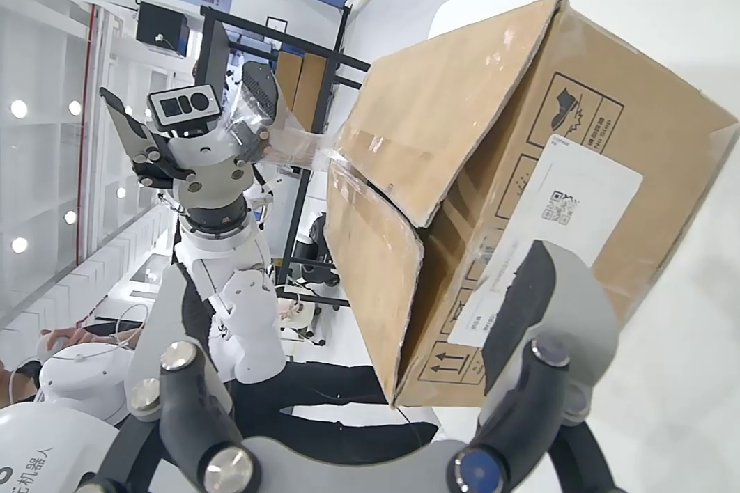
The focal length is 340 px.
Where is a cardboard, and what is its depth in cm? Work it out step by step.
Pixel: (444, 138)
Endpoints: (377, 372), (609, 33)
Apparent span = sqrt((609 - 377)**2 + (372 - 33)**2) = 411 px
Real span ~ 23.9 cm
Depth = focal length * real span / apparent span = 340 * 23.9 / 411 = 19.8 cm
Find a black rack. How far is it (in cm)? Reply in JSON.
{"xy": [214, 52], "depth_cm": 87.4}
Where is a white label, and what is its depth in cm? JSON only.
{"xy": [577, 195], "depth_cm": 18.5}
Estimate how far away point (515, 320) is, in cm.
8.9
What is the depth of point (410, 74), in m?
0.269
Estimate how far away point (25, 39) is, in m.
3.290
